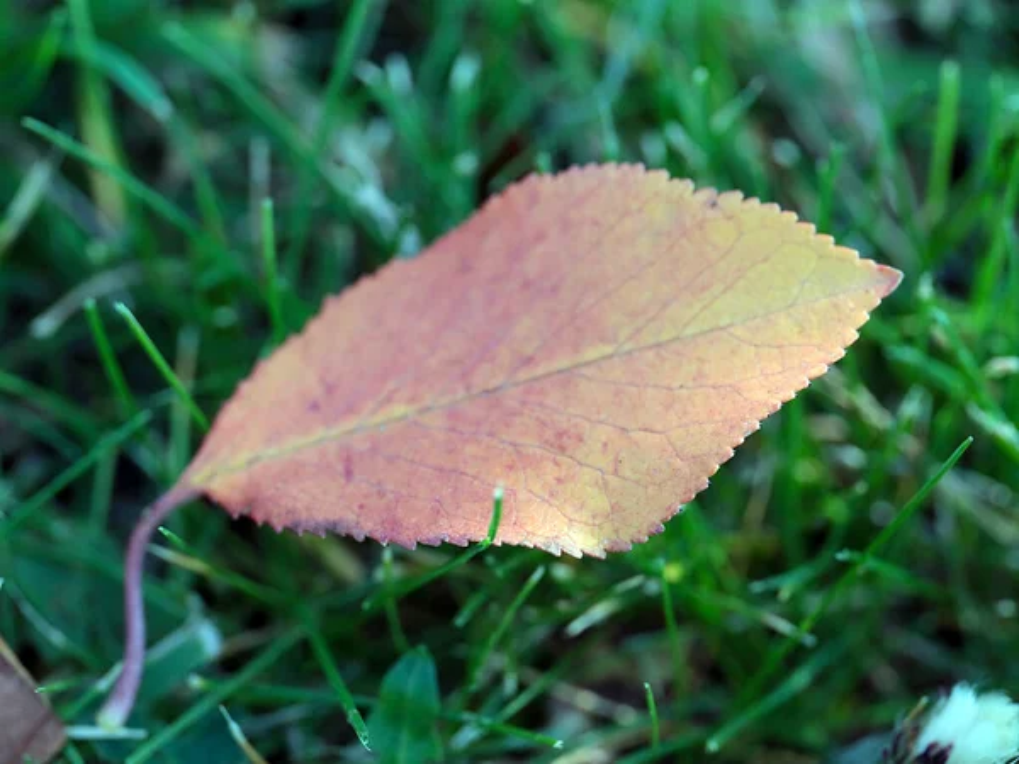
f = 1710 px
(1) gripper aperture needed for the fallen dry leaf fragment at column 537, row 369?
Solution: 2.7cm
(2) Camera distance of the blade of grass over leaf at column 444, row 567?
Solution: 13.0cm
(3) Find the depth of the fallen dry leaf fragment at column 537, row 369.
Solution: 12.9cm
